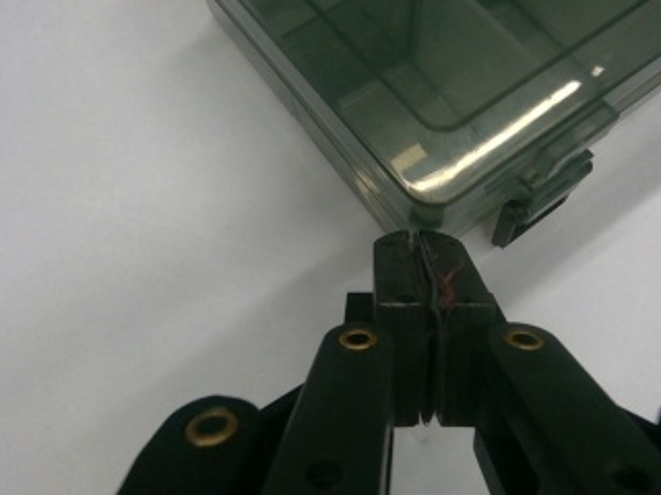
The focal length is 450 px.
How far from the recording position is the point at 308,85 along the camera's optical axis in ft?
0.35

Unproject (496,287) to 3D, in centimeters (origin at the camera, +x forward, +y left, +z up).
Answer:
(13.3, -5.1, -1.2)

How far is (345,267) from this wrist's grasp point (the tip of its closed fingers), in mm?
31

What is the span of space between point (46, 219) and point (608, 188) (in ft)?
0.60

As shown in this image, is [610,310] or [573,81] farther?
[610,310]

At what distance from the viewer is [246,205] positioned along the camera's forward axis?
0.15 meters

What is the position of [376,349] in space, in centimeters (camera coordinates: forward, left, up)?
(7.0, -0.7, -1.6)

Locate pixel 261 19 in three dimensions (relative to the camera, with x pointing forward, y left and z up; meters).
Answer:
(0.114, 0.017, 0.057)

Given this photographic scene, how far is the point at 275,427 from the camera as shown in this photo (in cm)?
6.4

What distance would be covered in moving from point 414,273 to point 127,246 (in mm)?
102

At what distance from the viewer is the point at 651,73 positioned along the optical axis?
10.7cm

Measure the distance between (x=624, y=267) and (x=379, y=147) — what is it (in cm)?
9.2

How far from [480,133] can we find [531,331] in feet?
0.15

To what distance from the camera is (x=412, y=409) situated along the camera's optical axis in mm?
78

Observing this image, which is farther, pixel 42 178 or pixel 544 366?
pixel 42 178

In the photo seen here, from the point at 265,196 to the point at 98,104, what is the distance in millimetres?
72

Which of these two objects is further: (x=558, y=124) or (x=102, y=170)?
(x=102, y=170)

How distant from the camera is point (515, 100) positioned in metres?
0.10

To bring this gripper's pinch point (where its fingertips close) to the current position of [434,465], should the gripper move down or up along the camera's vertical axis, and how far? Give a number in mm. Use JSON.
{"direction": "down", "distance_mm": 52}

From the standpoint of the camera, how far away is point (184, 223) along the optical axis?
0.15m

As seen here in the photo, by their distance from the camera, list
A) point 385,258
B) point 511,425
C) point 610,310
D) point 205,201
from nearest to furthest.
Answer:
point 511,425 < point 385,258 < point 610,310 < point 205,201

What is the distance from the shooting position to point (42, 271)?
148mm

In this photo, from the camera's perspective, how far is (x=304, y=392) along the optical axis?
0.06m

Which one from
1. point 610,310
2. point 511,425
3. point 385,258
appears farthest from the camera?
point 610,310

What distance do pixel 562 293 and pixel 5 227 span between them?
0.583 feet

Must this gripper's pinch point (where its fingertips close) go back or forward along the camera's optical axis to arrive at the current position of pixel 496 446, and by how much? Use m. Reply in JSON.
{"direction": "back", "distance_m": 0.044}

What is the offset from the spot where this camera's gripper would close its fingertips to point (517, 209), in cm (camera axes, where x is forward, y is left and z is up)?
(0.0, -2.9, 1.8)
